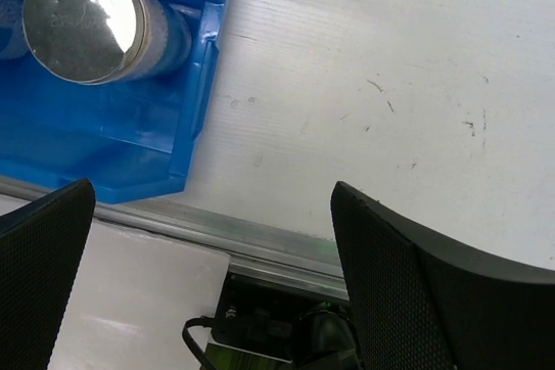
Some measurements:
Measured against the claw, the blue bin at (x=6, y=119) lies left.
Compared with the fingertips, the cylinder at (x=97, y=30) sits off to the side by 5.5 centimetres left.
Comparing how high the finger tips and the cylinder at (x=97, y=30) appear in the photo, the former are lower.
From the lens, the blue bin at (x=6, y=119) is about 34.3 centimetres away.
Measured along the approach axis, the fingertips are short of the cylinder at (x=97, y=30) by 7.8 centimetres.
